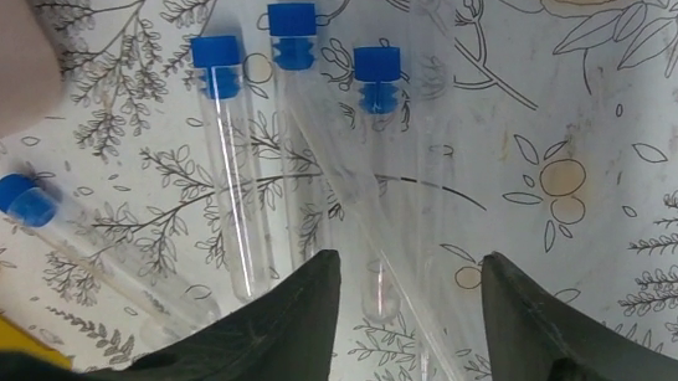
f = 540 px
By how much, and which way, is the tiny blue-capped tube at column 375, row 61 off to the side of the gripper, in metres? left by 0.009 m
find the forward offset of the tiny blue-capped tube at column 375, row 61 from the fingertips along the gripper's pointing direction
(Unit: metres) 0.037 m
